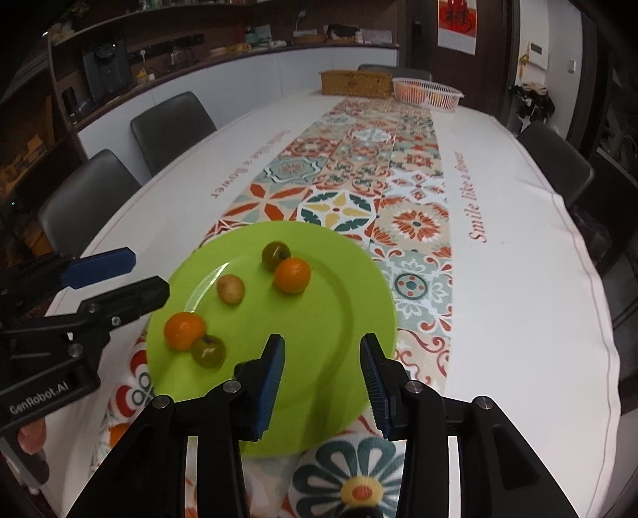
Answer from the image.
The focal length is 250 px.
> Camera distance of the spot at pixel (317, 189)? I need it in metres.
0.326 m
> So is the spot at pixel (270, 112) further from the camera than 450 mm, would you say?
Yep
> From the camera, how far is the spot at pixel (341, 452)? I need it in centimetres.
13.9 cm
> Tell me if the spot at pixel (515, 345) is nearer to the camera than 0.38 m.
Yep
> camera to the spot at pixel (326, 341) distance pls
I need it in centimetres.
18.8 cm
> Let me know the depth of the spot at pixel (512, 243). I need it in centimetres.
24.8 cm
